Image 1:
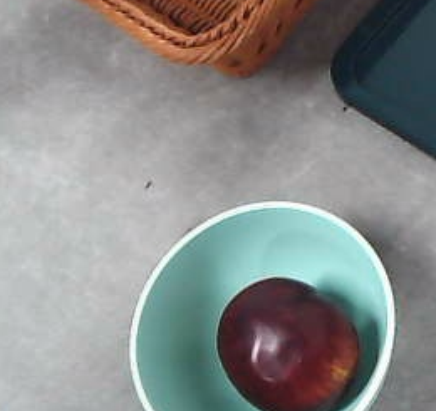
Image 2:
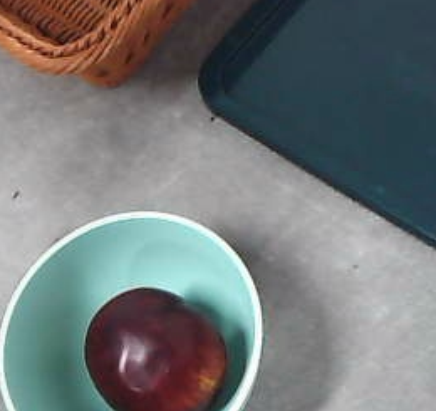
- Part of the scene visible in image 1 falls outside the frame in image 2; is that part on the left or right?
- left
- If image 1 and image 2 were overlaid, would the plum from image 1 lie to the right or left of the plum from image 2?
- right
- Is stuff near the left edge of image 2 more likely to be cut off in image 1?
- no
